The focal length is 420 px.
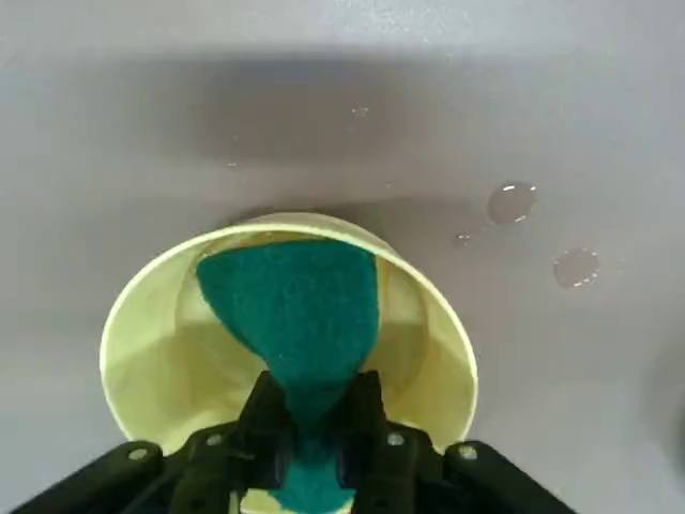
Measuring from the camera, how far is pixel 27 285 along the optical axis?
0.17m

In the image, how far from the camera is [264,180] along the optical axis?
0.495ft

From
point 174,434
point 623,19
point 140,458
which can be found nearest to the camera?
point 140,458

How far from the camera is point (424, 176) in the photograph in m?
0.15

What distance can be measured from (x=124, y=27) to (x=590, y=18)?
0.15 m

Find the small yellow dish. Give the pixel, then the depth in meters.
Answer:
[138,348], 0.140 meters

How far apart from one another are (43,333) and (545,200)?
8.51 inches

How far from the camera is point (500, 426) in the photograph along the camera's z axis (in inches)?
7.79

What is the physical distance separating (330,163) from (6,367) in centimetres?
17.8

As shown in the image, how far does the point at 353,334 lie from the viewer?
0.419 feet

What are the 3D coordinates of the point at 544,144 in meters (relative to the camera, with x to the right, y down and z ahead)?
(0.069, -0.041, 0.143)

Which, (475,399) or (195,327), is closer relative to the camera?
(475,399)

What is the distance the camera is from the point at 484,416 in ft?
0.64

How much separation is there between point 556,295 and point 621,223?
0.118 feet

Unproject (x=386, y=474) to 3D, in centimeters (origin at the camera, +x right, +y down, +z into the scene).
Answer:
(0.9, 4.5, 8.7)

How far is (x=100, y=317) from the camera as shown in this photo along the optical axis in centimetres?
17.7

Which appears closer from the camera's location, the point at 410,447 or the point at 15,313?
the point at 410,447

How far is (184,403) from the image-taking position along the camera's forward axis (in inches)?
6.26

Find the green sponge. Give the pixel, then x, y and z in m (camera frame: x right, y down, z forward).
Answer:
(293, 321), at (-0.016, 0.018, 0.125)
